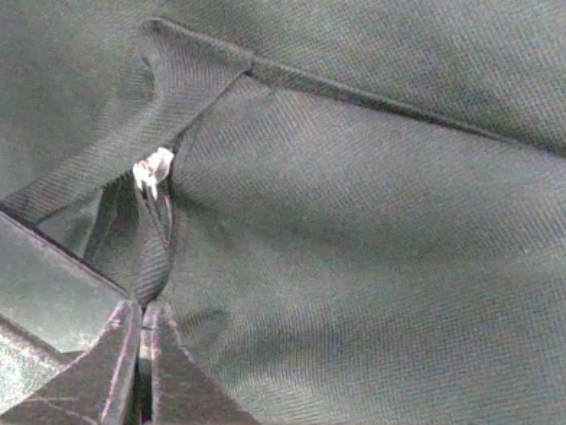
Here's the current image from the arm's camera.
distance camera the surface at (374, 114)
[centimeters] About 18 cm.
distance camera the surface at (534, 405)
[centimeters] Approximately 16 cm.
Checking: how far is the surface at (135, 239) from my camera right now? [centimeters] Somewhere near 20 cm.
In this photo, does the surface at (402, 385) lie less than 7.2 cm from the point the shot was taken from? no
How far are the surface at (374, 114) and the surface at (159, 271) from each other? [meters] Roughly 0.08 m.
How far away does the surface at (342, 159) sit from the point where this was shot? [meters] Maybe 0.17 m.
